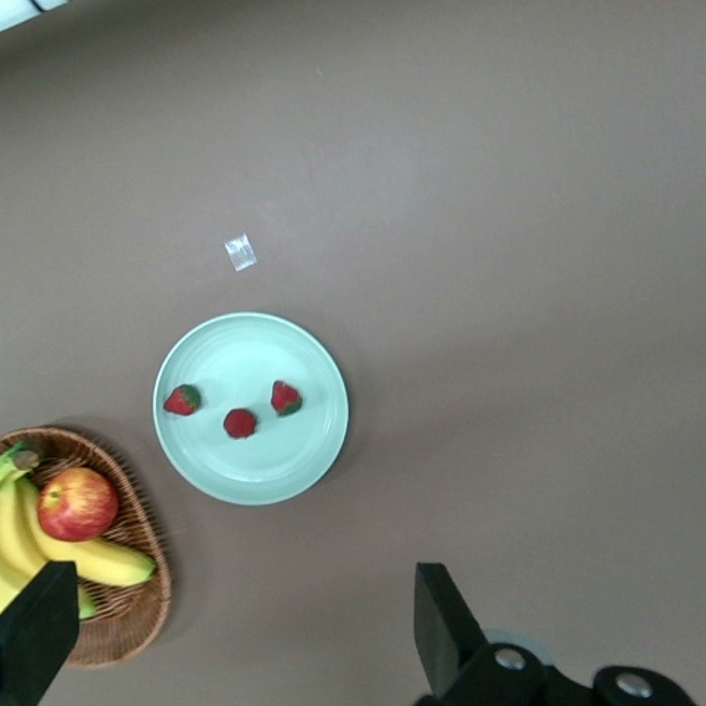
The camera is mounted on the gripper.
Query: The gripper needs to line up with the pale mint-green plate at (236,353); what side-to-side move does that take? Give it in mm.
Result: left by 40
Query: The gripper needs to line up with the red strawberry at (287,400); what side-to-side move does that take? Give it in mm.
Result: right by 13
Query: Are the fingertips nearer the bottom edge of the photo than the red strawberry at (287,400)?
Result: yes
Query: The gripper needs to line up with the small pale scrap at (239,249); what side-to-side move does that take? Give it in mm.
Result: left by 36
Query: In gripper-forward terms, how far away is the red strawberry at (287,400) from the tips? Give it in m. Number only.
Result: 0.400
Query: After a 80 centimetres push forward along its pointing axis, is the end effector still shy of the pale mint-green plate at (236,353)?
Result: no
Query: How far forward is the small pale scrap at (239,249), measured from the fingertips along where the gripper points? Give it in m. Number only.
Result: 0.425
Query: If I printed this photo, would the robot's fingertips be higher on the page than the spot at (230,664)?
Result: yes
